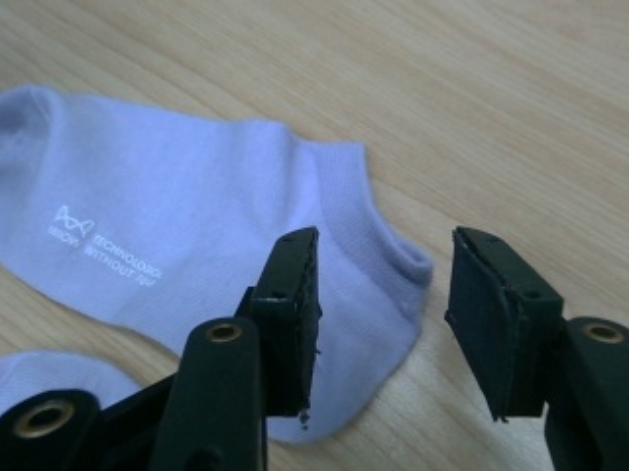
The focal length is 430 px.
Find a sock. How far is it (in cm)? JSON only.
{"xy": [20, 375], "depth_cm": 12.0}
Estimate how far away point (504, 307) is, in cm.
7.3
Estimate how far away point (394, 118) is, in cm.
16.2
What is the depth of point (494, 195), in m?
0.144
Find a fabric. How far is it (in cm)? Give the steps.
Location: (130, 201)
Edges: (132, 328), (263, 121)
Size in pixels = sqrt((263 - 132)^2 + (328 - 121)^2) = 245 px
Actual size ≈ 7.8 cm
Depth = focal length * actual size / size in pixels = 430 * 7.8 / 245 = 13.7 cm
